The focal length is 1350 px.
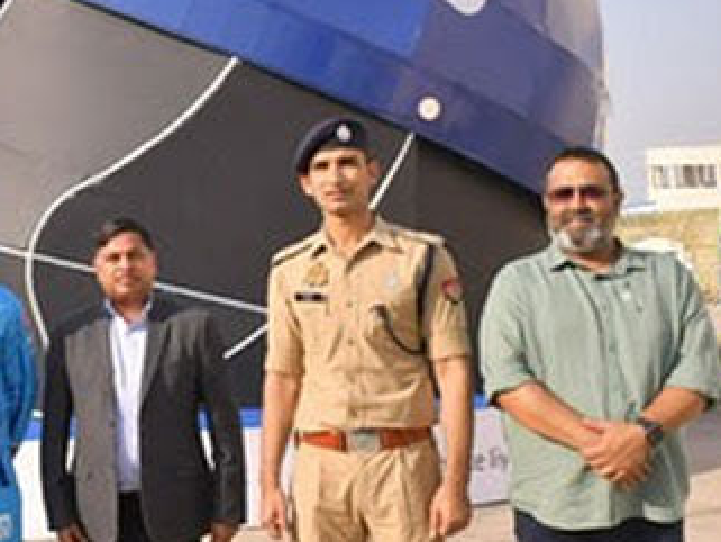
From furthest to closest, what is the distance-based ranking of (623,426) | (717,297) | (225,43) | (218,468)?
1. (717,297)
2. (225,43)
3. (218,468)
4. (623,426)

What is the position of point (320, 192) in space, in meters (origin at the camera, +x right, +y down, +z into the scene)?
(-0.13, -0.25, 4.31)

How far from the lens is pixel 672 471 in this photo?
3.91 meters

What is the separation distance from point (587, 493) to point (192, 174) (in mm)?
5098

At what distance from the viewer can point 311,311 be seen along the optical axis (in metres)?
4.29

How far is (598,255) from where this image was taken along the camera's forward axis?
399 centimetres

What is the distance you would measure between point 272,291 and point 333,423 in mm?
487

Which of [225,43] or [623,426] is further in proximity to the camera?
[225,43]

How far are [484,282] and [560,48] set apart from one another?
171 cm

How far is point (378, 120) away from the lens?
850cm

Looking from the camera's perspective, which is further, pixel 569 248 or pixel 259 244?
pixel 259 244

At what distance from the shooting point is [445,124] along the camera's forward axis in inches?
339

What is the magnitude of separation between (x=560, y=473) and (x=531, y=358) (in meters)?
0.33

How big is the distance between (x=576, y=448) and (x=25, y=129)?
5563 millimetres

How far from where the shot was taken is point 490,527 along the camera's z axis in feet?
28.0

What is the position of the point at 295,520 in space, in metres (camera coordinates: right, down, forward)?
(-0.21, 0.79, 4.33)

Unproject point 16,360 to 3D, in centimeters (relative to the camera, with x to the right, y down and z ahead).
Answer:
(-114, 30, 442)

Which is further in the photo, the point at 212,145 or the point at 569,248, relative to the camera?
the point at 212,145

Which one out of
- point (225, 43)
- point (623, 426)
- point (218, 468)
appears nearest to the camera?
point (623, 426)

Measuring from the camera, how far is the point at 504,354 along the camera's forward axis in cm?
394

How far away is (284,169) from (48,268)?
1624 millimetres

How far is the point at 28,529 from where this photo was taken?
8.18m

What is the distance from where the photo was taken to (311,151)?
171 inches
